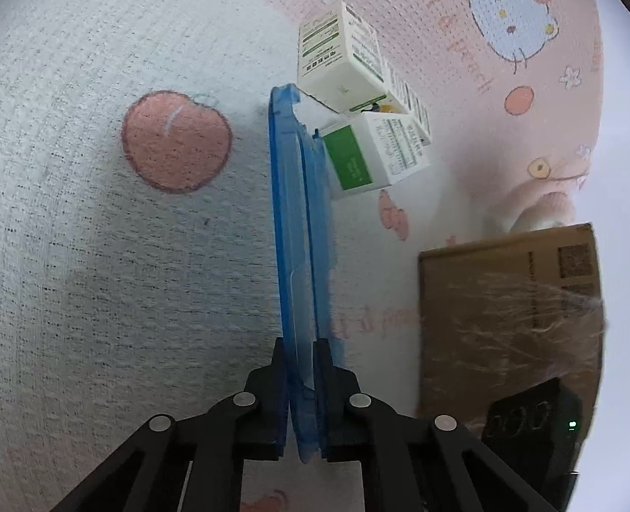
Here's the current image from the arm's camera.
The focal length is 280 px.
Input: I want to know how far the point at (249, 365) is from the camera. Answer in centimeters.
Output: Roughly 13.0 centimeters from the viewpoint.
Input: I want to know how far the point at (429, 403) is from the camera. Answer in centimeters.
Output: Roughly 24.5 centimeters from the viewpoint.
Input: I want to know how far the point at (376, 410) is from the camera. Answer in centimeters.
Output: Roughly 7.1 centimeters from the viewpoint.
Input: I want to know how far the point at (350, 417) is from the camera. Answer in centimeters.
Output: Roughly 7.1 centimeters from the viewpoint.
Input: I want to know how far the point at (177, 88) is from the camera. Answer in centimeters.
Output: Roughly 11.4 centimeters from the viewpoint.
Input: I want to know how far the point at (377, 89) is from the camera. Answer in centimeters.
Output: Roughly 19.3 centimeters from the viewpoint.
